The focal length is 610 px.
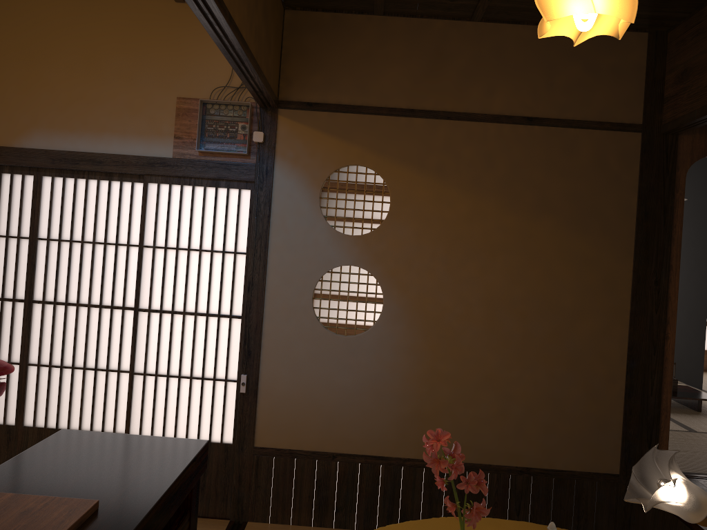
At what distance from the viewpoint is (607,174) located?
11.8 ft

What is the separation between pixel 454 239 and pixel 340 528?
1822mm

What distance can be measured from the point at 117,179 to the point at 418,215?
182cm

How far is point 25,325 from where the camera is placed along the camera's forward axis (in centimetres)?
369

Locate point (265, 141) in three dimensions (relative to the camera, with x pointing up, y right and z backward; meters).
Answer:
(0.62, -0.52, -3.62)

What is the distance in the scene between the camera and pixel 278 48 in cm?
354

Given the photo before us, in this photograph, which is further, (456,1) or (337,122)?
(337,122)

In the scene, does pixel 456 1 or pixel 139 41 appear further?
pixel 139 41

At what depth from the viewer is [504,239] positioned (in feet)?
11.8

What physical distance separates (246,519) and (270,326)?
1141mm

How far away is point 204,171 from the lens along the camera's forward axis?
11.9ft

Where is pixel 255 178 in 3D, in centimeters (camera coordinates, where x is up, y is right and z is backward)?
(41, -58, -362)

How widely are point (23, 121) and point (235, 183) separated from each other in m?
1.32

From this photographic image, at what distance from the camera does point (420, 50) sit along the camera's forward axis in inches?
142

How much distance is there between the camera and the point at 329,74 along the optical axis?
3.62m

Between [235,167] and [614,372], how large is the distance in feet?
8.31

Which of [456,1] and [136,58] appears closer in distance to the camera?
[456,1]

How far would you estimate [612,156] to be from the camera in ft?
11.8

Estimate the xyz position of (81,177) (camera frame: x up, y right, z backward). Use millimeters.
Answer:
(424, -1641, -3688)

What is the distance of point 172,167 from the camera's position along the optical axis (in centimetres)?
362

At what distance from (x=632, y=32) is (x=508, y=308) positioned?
1.77m
